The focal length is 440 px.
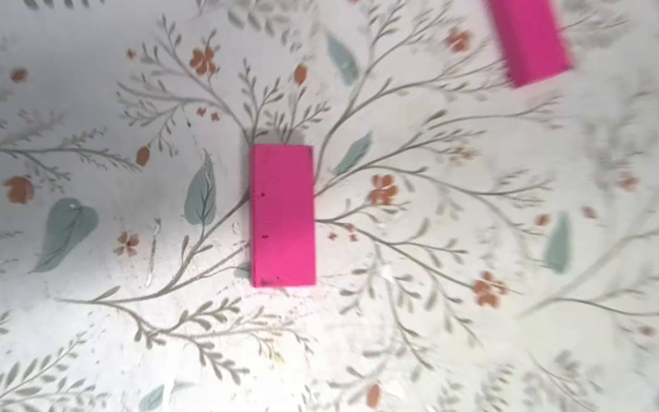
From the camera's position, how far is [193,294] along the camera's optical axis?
193 millimetres

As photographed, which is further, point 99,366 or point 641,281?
point 641,281

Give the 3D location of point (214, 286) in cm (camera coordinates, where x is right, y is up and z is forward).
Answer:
(-5.3, -3.4, 19.6)

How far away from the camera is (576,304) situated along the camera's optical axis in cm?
25.5

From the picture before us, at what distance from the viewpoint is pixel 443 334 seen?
0.755 feet

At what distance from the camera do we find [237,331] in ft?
0.650

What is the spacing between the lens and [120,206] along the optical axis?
184mm

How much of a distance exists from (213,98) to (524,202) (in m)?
0.171

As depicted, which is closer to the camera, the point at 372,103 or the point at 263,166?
the point at 263,166

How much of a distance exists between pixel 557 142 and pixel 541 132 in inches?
0.46

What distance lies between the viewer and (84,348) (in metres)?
0.177

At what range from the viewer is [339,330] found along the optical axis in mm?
213

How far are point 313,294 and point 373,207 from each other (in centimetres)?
5.0

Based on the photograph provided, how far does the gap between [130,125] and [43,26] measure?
55 millimetres

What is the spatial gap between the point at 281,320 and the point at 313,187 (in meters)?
0.060

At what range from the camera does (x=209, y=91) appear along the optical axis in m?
0.199

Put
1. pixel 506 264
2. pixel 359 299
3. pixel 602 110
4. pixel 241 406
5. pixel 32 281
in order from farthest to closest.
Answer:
pixel 602 110 > pixel 506 264 > pixel 359 299 > pixel 241 406 > pixel 32 281

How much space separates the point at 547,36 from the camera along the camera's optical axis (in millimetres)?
240

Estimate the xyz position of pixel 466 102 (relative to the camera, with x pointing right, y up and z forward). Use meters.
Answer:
(0.071, 0.052, 0.241)

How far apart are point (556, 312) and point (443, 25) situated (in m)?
0.156

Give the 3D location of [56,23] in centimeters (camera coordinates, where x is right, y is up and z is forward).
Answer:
(-12.1, 7.6, 17.9)

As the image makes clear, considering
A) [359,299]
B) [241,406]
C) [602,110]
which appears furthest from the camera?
[602,110]

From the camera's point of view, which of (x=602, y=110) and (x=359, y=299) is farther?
(x=602, y=110)
